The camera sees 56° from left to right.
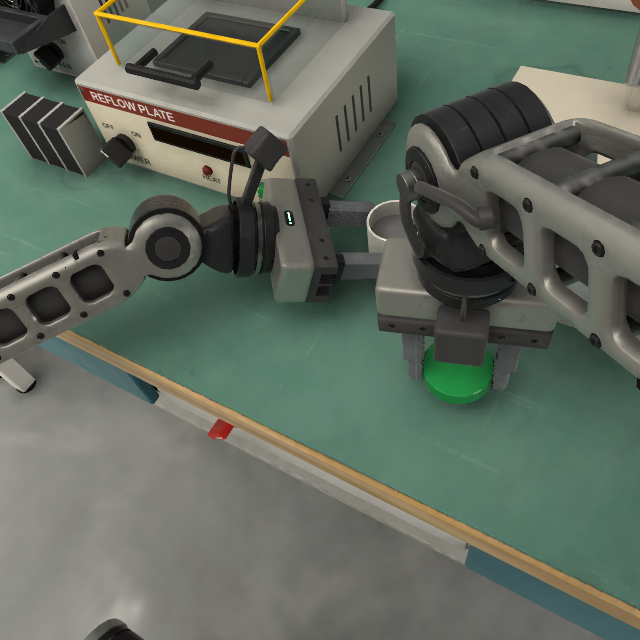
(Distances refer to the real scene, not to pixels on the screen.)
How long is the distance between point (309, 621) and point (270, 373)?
80.9cm

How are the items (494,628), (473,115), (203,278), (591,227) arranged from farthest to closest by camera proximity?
(494,628) > (203,278) > (473,115) > (591,227)

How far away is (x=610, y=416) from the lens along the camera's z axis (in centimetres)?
46.6

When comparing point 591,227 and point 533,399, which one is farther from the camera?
point 533,399

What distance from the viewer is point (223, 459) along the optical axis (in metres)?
1.356

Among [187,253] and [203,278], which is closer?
[187,253]

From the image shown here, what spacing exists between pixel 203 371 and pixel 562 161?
1.249ft

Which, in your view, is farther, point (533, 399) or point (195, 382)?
point (195, 382)

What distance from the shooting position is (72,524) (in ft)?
4.320

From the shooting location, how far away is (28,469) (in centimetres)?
140.9

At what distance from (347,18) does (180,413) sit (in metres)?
0.818

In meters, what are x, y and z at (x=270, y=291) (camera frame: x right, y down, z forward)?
(-0.048, -0.028, 0.584)

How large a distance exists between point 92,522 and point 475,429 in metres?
1.103

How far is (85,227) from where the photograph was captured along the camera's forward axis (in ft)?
2.206

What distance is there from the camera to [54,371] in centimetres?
156.2

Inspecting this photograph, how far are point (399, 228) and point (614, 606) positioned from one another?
13.36 inches

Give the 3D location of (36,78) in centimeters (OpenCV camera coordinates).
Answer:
(-41.2, -35.1, 87.0)

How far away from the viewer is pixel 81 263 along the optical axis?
1.538 ft

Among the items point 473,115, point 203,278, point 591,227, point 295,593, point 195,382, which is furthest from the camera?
point 295,593

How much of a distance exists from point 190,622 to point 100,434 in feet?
1.627

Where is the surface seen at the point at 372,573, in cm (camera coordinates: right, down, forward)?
(10.3, 49.8, 117.6)

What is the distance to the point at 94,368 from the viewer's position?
2.482 ft

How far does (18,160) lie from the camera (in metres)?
0.761
